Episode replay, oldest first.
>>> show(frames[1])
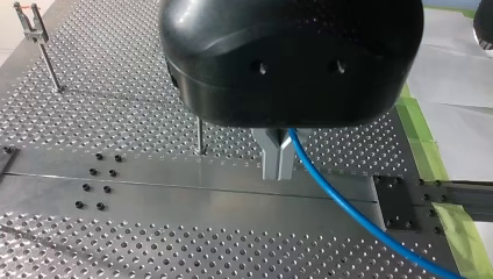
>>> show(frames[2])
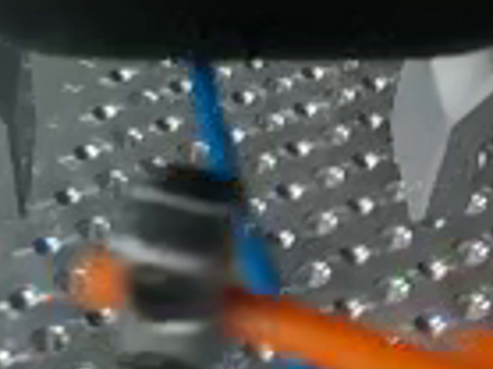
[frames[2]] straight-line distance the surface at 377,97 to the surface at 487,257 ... 71 millimetres
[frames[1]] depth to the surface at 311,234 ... 510 millimetres
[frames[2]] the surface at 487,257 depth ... 301 millimetres
